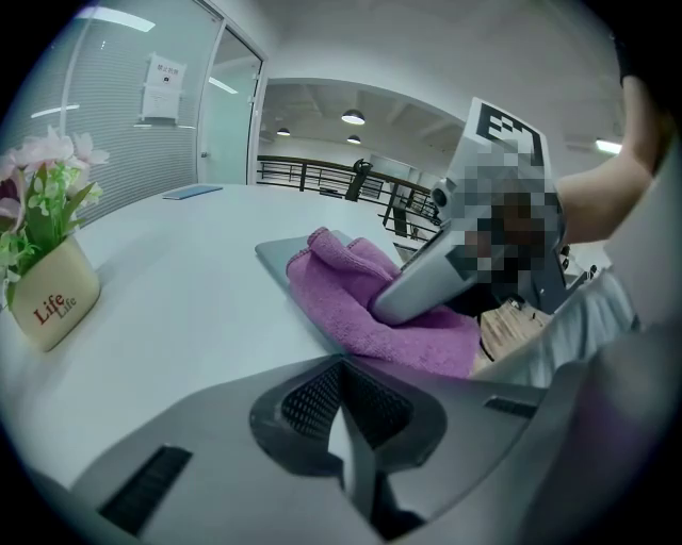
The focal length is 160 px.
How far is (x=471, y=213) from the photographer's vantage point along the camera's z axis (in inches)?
2.92

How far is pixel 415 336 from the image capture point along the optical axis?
0.092 meters

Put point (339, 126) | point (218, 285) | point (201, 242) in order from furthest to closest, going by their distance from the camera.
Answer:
point (339, 126) → point (201, 242) → point (218, 285)

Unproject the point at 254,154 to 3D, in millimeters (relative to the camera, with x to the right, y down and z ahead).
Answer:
(-1293, -1786, 1904)

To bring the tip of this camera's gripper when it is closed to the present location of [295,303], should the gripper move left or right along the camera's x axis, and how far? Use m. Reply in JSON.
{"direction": "left", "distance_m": 0.051}

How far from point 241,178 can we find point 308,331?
2.826m

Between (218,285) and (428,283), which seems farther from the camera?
(218,285)

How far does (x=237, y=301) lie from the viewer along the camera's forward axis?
0.446 feet

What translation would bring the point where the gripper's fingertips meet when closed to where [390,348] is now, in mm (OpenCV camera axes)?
(21, -9, -22)

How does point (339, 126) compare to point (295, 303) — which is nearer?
point (295, 303)

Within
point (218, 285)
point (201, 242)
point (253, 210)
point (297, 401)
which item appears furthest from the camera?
point (253, 210)

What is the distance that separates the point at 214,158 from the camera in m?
1.634

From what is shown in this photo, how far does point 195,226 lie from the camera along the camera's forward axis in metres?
0.246

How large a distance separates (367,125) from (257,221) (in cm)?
530.3

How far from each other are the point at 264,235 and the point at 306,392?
10.04 inches

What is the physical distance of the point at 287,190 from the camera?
2.265 ft

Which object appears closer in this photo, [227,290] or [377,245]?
[227,290]

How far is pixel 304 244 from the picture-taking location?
0.230m

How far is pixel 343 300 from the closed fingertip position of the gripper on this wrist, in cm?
3.5

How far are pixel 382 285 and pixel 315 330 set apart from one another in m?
0.067

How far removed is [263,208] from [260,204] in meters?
0.044

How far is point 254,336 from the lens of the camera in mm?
113

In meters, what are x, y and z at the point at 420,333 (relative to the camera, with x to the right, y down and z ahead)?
(0.051, 0.039, 0.094)

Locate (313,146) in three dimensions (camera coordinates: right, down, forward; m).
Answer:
(-0.776, -3.697, 3.891)

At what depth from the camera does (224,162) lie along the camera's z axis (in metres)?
1.743

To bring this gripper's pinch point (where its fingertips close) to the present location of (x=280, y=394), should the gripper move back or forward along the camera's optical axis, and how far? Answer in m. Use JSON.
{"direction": "back", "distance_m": 0.058}

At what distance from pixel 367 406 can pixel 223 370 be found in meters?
0.095
